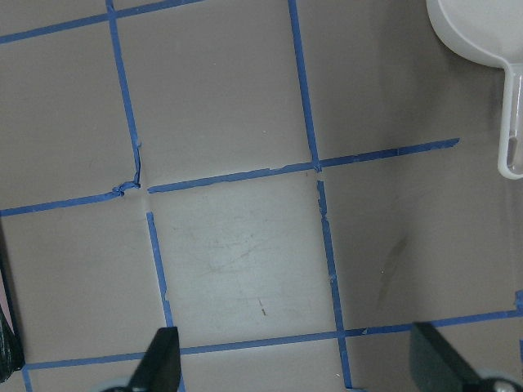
### how much do we translate the arm in the plane perpendicular to the gripper's axis to target the handle at x=505, y=167
right by 0.241 m, up by 0.061 m

### How far is it, along the gripper's heading, from the fingertips to the handle at x=505, y=167?
0.249 m

